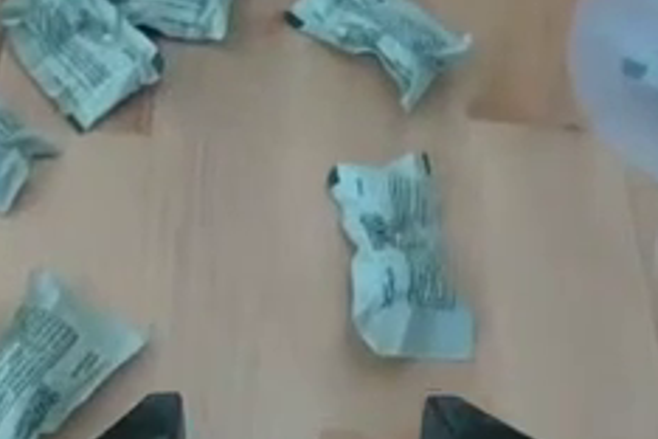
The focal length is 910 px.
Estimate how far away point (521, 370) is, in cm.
22.0
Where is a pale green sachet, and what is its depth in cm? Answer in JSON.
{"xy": [414, 319], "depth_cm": 21.9}
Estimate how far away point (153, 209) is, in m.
0.23
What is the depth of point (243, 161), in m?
0.24
